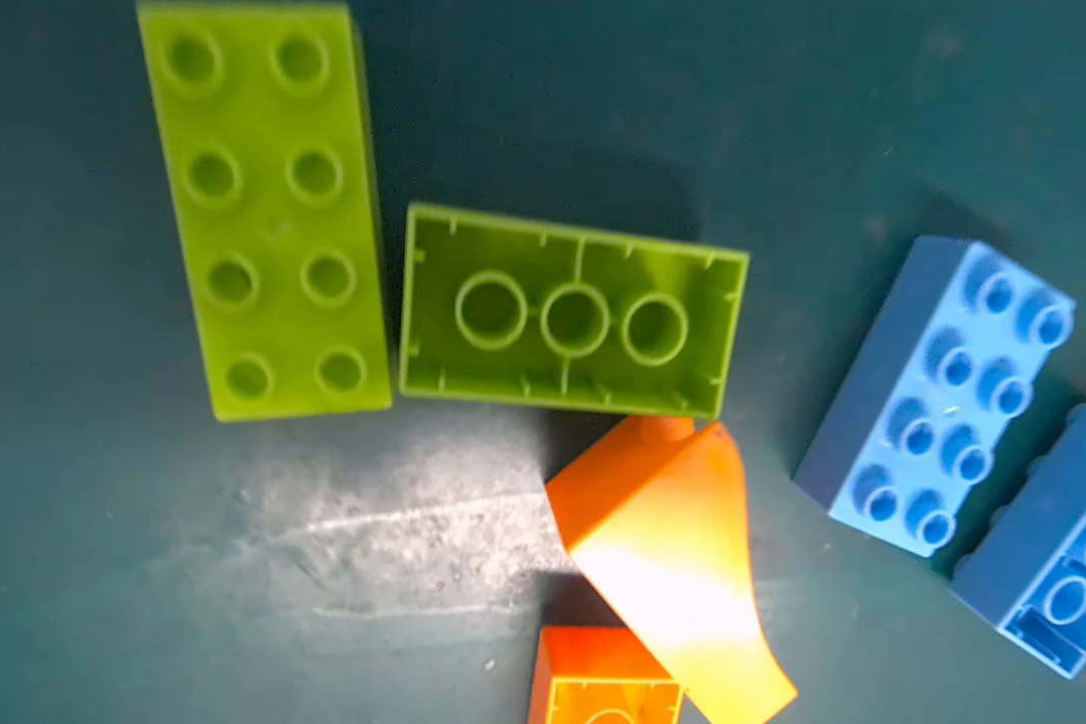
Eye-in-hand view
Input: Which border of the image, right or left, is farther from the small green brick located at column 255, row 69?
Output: Right.
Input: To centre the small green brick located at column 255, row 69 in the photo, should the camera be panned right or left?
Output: Left.
